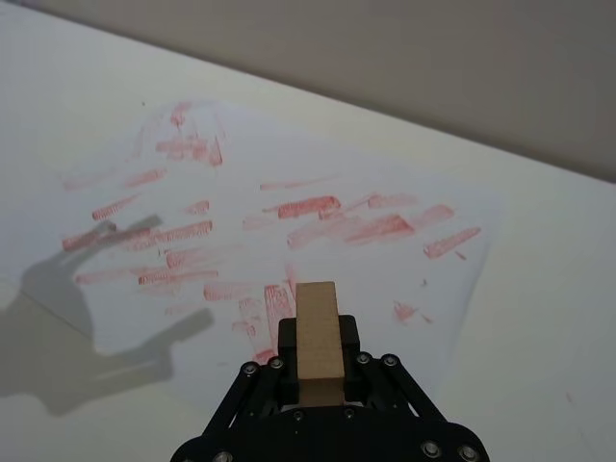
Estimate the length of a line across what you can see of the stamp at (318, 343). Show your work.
Physical span ≈ 1.8 cm
Edge pixels: (297, 345), (341, 342)
Apparent span = √((341 - 297)² + (345 - 342)²) = 44 px
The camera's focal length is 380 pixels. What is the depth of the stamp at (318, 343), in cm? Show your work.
Depth = focal length · physical span / apparent span = 380 · 1.8 / 44 = 15.5 cm
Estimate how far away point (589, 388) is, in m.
0.175
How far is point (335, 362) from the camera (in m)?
0.147
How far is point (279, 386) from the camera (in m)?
0.142
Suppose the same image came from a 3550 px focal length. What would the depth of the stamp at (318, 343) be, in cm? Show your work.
Depth = focal length · physical span / apparent span = 3550 · 1.8 / 44 = 145.2 cm
